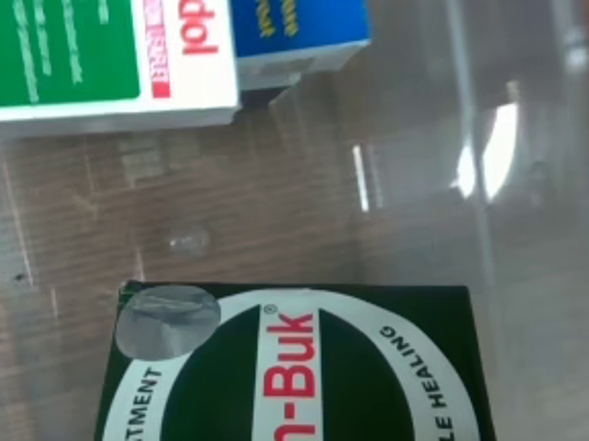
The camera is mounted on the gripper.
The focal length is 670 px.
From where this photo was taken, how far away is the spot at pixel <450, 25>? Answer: About 21.9 cm from the camera.
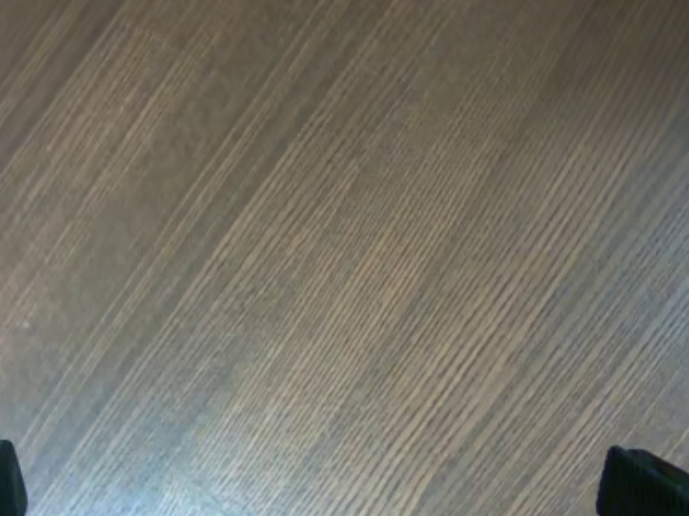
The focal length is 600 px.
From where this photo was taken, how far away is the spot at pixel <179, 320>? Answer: About 28.6 cm from the camera.
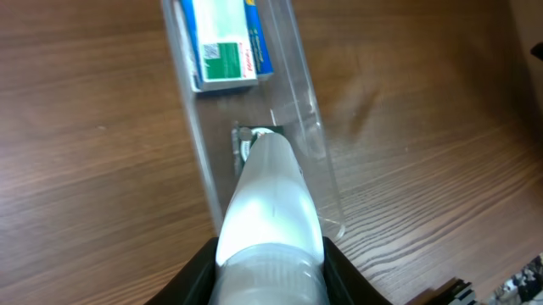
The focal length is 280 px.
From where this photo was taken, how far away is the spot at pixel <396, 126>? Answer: About 46.3 cm from the camera.
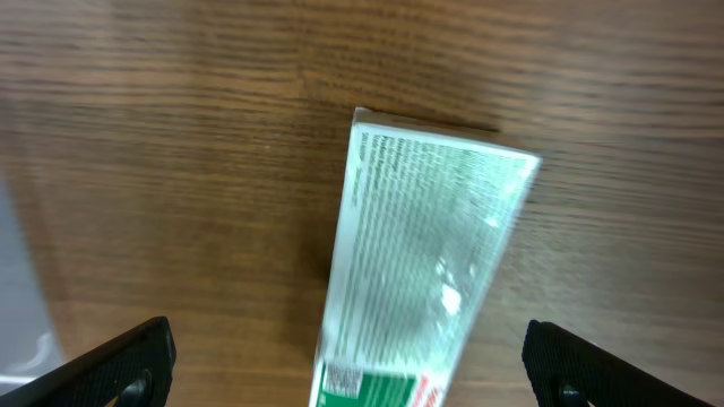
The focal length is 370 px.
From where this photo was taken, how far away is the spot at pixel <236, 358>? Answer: About 16.5 cm from the camera.
